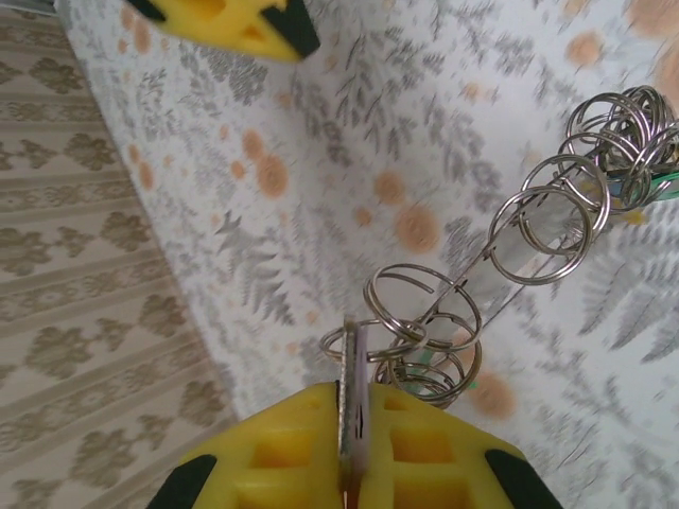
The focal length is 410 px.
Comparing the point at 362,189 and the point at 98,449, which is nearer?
the point at 362,189

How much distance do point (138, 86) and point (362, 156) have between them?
37.9 centimetres

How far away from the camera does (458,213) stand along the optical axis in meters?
0.31

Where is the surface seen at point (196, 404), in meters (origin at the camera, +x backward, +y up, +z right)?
(-0.593, -0.216, -0.211)

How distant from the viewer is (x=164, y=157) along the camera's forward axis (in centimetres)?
55.0

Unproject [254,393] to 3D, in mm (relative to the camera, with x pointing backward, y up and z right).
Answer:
(-545, -184, -118)

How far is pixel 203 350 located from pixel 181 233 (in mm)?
187

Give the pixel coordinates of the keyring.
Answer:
(499, 246)

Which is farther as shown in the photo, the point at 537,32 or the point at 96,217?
the point at 96,217

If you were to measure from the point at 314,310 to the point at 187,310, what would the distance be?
0.967 feet

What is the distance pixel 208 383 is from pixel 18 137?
1.459ft

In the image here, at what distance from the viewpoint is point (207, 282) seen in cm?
55.4

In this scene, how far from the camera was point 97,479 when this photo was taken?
485mm

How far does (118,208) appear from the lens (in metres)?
0.64

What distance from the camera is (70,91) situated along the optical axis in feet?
2.17

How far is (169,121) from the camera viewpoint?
0.53 m

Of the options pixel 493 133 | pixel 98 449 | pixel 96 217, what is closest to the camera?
pixel 493 133

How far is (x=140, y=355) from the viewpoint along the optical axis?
571mm
